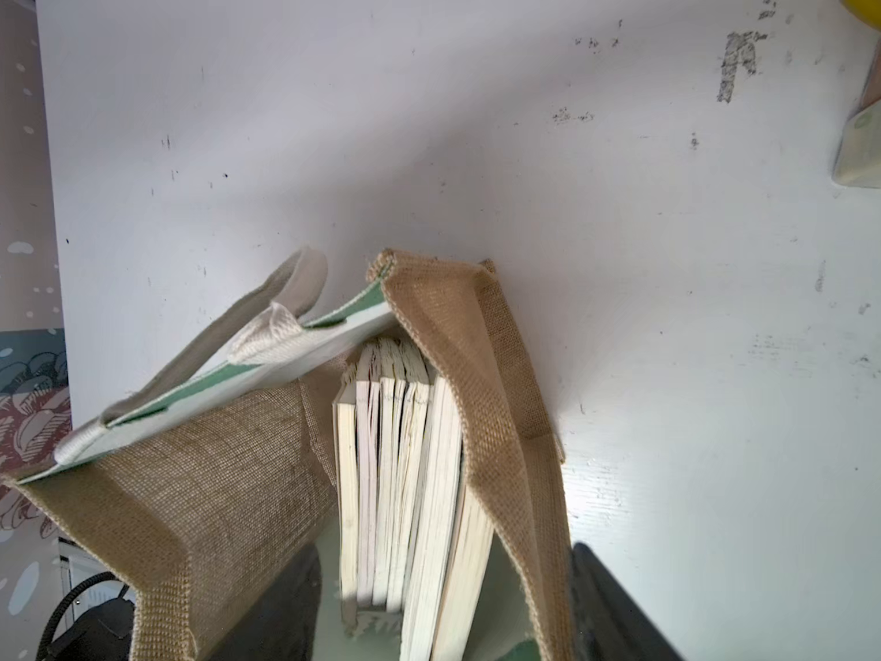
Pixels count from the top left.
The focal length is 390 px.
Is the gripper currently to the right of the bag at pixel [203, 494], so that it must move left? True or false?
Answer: true
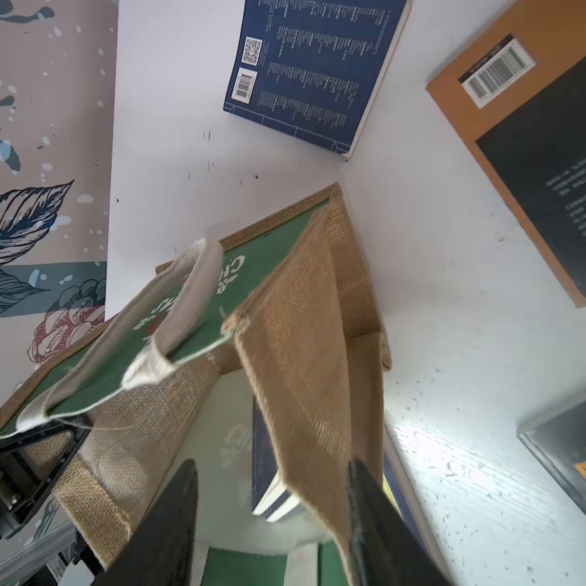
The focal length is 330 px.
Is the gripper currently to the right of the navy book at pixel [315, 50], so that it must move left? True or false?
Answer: false
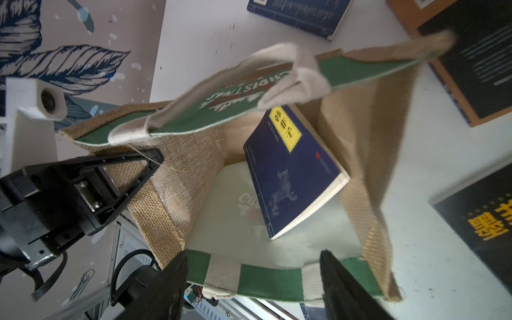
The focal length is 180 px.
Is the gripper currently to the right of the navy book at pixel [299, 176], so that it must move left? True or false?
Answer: false
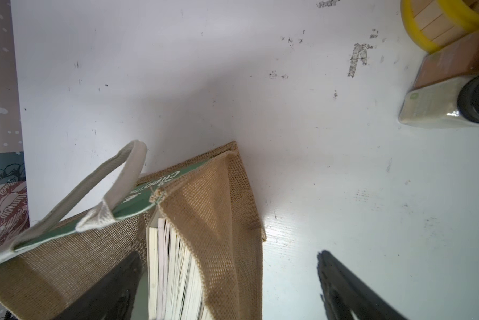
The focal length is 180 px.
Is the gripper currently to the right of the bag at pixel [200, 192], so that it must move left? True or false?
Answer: true
